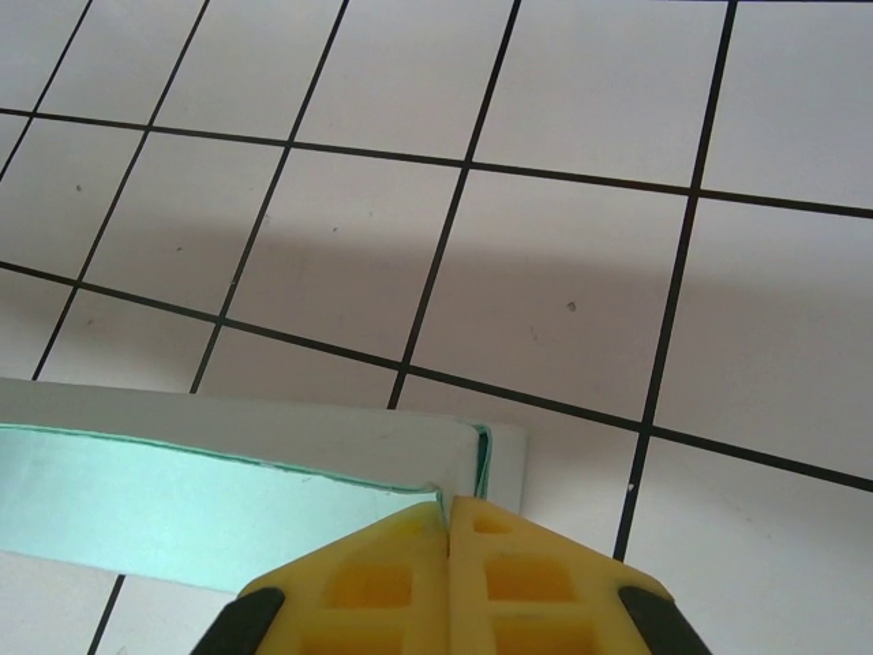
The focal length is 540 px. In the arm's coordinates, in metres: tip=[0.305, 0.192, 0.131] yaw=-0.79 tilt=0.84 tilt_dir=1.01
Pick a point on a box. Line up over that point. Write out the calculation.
Box: pixel (163, 505)
Going straight down, the gripper lands at: (526, 529)
Error right in the image: about -0.070 m
Error up in the image: about 0.006 m
Image right, in the arm's axes = (cos(yaw), sin(yaw)) = (cos(-0.79), sin(-0.79)) = (0.704, -0.710)
Image up, in the arm's axes = (-sin(yaw), cos(yaw)) = (0.710, 0.704)
Move = error right * image right + error up * image up = -0.070 * (0.704, -0.710) + 0.006 * (0.710, 0.704) = (-0.045, 0.054) m
Target = tip + move = (0.305, 0.192) + (-0.045, 0.054) = (0.260, 0.246) m
Length of the move = sqrt((-0.045)^2 + 0.054^2) = 0.070 m
Lined up to begin with (within 0.02 m)? 0.070 >= 0.02, so no
